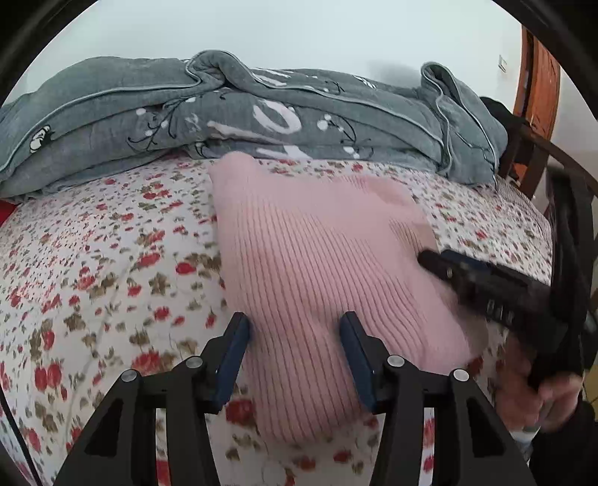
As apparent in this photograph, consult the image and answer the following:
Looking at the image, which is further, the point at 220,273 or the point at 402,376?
the point at 220,273

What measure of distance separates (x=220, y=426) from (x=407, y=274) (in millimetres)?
161

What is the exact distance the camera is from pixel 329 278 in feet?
0.45

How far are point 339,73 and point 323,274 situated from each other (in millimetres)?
736

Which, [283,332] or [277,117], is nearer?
[283,332]

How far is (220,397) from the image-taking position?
65 mm

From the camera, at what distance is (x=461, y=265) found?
13.7 cm

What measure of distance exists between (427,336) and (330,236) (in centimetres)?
9.5

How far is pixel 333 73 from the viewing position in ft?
1.75

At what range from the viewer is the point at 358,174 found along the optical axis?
16.04 inches

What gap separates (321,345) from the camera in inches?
4.30

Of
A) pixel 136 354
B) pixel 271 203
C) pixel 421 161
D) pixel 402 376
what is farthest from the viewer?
pixel 421 161

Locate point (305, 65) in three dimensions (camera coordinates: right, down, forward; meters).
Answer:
(0.032, -0.625, 0.544)

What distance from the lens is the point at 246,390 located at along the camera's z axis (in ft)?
0.38

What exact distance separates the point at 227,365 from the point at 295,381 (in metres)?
0.04

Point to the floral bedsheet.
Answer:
(93, 269)

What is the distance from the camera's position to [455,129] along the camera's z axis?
0.43 meters

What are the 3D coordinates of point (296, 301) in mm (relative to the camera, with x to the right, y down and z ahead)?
(1, 23, 124)
